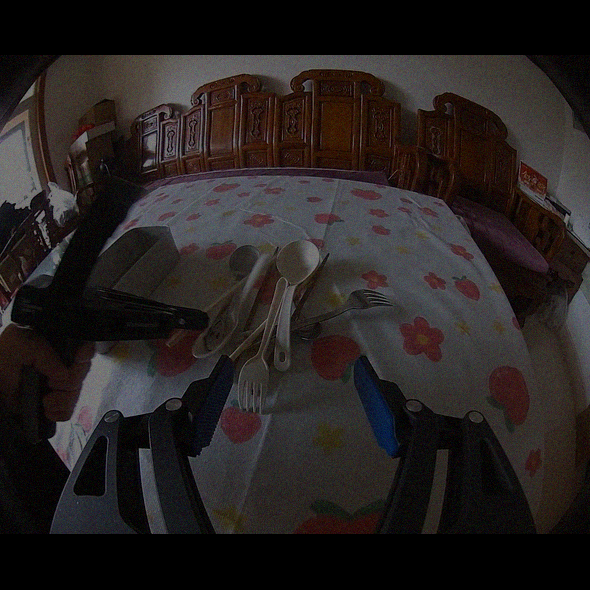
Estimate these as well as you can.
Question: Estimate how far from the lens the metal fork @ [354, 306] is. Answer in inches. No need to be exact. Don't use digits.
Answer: nine inches

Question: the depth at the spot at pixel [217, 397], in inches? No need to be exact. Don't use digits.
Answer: four inches

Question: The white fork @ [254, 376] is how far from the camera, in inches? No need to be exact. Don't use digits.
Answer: seven inches

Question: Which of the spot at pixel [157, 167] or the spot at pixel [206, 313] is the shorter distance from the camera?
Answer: the spot at pixel [206, 313]

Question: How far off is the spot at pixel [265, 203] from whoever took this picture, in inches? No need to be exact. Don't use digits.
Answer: eighteen inches

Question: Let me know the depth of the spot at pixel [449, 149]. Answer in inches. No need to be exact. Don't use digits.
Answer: thirty-two inches

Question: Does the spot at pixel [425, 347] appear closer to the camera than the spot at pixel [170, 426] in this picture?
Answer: no

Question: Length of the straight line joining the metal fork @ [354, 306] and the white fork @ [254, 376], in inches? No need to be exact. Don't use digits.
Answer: five inches

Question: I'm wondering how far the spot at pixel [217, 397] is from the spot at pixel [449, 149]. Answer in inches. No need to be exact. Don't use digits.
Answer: fifty-seven inches

